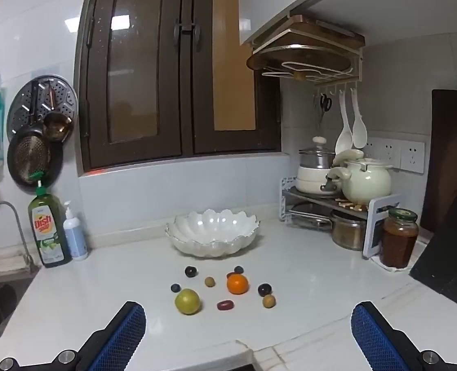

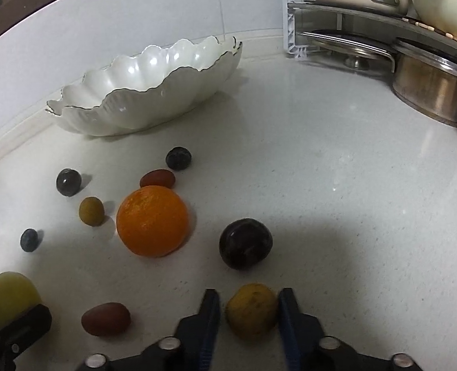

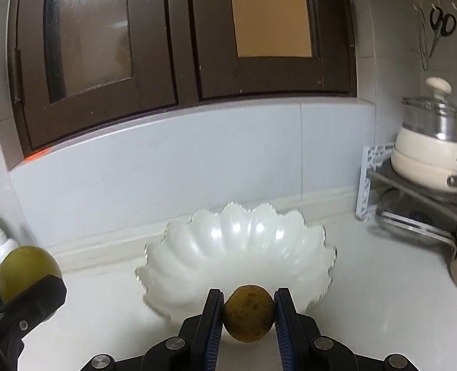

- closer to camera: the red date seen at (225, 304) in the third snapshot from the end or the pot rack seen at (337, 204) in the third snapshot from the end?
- The red date.
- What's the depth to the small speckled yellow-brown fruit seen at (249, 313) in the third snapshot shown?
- 96 millimeters.
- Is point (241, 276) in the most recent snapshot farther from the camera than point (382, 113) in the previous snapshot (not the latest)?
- Yep.
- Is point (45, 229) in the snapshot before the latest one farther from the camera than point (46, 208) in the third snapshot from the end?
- Nope.
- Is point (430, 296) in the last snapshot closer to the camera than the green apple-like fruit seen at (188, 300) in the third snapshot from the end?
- Yep.
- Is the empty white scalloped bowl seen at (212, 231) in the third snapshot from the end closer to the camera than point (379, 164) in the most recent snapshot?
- Nope.
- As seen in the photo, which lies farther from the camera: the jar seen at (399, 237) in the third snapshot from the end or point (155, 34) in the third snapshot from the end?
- Point (155, 34) in the third snapshot from the end.
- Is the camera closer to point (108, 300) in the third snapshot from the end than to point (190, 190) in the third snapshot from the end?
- Yep.
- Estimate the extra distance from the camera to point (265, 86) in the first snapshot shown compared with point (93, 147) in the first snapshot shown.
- 160 millimeters.
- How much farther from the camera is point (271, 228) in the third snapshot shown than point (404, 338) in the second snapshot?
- 348 millimeters.
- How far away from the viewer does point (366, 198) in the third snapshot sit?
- 461 millimeters.
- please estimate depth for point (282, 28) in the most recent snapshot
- 457 millimeters.
